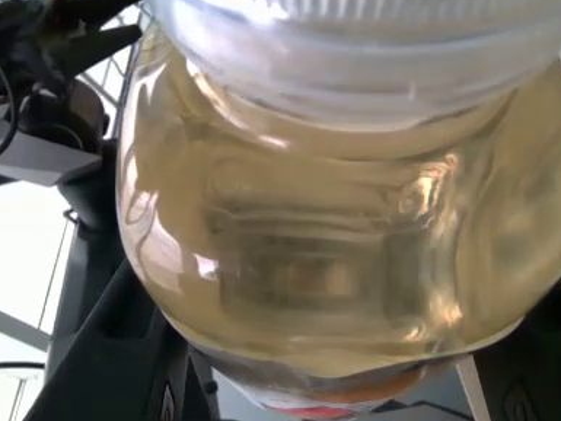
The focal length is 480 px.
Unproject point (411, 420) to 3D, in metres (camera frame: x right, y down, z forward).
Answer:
(0.232, 0.372, 0.835)

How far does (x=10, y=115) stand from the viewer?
422mm

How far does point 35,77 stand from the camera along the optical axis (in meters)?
0.403

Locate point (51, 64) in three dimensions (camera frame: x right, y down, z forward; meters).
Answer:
(-0.184, -0.117, 0.379)

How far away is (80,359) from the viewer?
7.8 centimetres

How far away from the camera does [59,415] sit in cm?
7.0

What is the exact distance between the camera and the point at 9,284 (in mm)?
1933

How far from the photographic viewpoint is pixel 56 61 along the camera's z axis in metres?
0.379

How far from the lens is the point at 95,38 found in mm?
387

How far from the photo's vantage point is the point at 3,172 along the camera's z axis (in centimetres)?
45.9

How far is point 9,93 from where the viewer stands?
0.411 m
